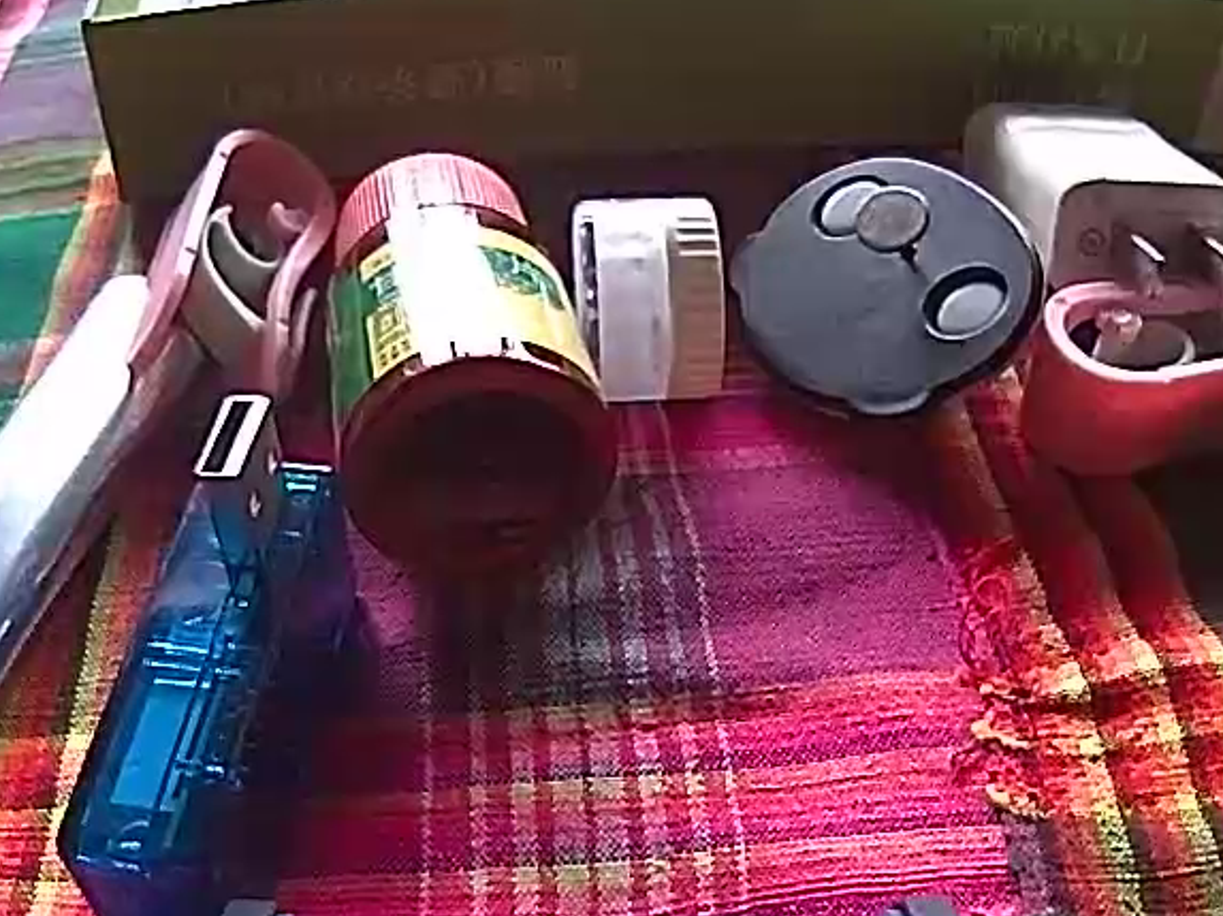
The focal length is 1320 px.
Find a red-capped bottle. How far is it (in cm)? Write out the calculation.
Pixel: (468, 364)
Opposite edges: (331, 375), (589, 356)
Size in pixels = √((589 − 331)² + (375 − 356)²) = 259 px
Actual size ≈ 2.9 cm
Depth = focal length × actual size ÷ size in pixels = 1320 × 2.9 ÷ 259 = 14.8 cm
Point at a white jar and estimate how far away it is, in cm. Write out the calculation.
Pixel: (649, 299)
Opposite edges: (642, 199), (658, 404)
Size in pixels = √((658 − 642)² + (404 − 199)²) = 206 px
Actual size ≈ 2.7 cm
Depth = focal length × actual size ÷ size in pixels = 1320 × 2.7 ÷ 206 = 17.3 cm
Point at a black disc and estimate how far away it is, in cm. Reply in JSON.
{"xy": [884, 289], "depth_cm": 17.5}
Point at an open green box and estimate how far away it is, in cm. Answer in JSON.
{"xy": [713, 43], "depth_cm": 20.6}
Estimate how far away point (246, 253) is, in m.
0.180
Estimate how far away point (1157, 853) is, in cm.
13.3
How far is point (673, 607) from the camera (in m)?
0.157
